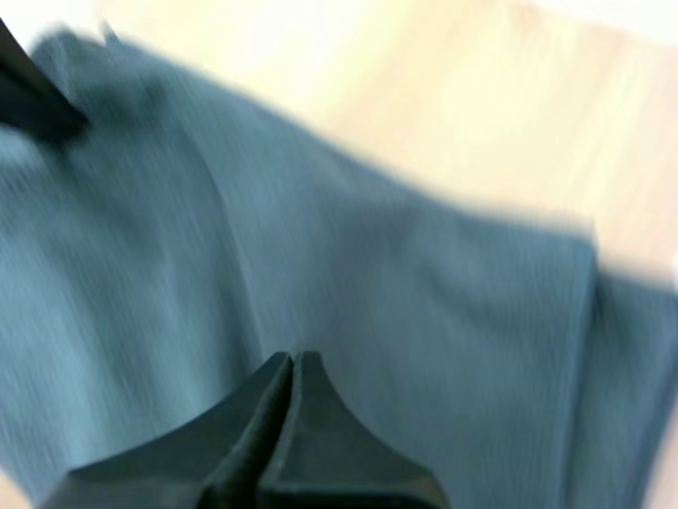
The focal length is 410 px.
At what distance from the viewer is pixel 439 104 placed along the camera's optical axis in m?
0.18

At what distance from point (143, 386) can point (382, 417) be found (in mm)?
96

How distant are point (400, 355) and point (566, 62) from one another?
14.4cm

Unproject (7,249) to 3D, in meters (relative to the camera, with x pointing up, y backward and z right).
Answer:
(0.004, -0.191, -0.156)

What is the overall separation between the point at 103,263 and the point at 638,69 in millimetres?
243

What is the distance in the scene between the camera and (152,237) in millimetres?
183

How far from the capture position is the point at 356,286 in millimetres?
161

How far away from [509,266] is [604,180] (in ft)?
0.16

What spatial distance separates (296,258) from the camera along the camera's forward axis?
16.5 centimetres

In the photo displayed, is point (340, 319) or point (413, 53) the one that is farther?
point (413, 53)

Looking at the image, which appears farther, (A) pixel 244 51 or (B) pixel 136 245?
(A) pixel 244 51

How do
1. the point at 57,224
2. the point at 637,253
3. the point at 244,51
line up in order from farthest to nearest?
the point at 244,51 → the point at 57,224 → the point at 637,253

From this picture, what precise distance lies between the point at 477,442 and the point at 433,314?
0.152 feet

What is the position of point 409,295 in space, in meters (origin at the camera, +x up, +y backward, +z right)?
(-0.015, -0.158, 0.026)

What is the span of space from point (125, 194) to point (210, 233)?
0.05 metres

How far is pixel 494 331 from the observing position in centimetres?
14.8

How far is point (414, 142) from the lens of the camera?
179 mm

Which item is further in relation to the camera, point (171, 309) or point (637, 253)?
point (171, 309)

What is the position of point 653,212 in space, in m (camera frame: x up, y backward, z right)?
(0.017, -0.151, 0.115)

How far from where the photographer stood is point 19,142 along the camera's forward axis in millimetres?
206

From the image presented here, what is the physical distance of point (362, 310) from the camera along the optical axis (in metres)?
0.16

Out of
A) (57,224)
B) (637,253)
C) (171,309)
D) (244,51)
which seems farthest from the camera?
(244,51)

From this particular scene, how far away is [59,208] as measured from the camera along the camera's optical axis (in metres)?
0.19
